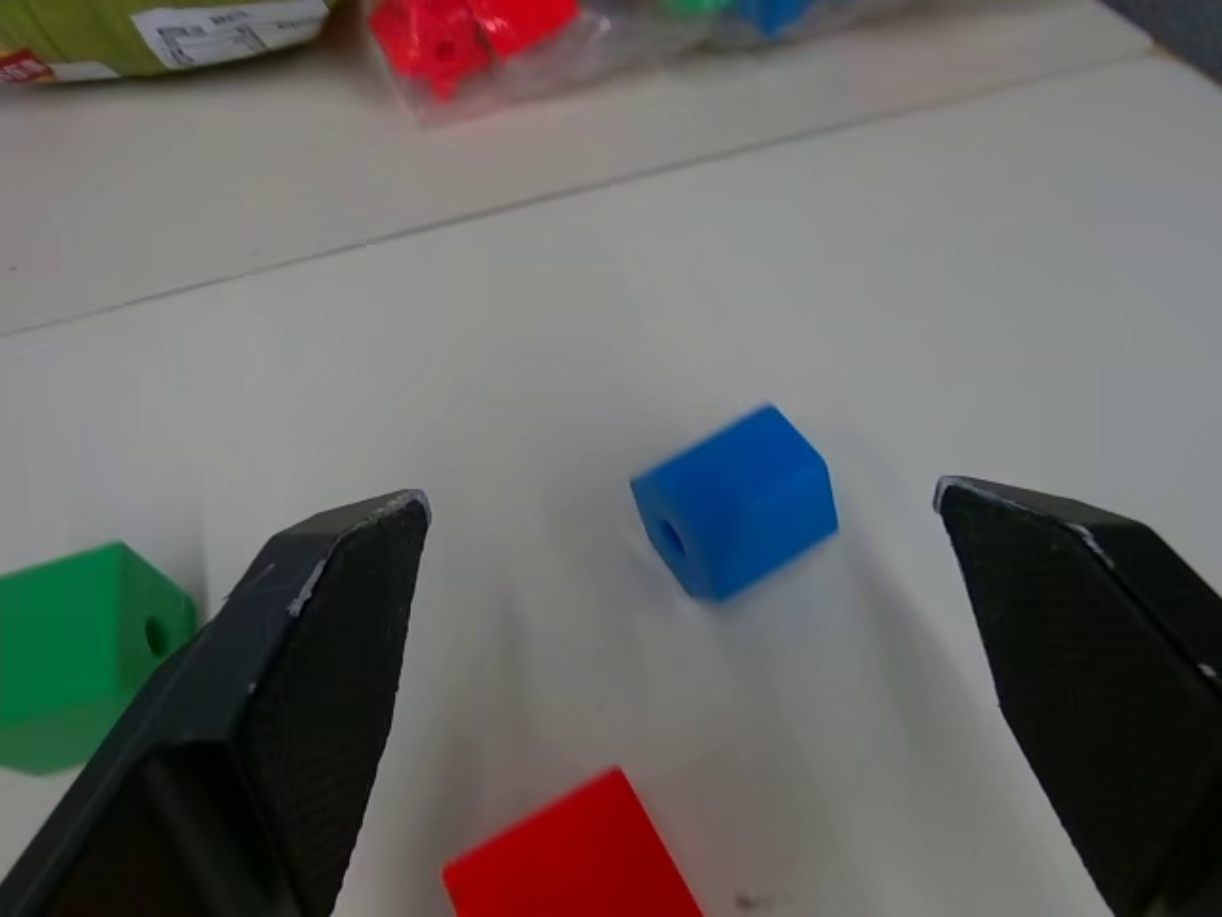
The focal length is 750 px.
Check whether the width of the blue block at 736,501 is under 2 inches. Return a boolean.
true
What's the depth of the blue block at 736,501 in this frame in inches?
~5.3 inches
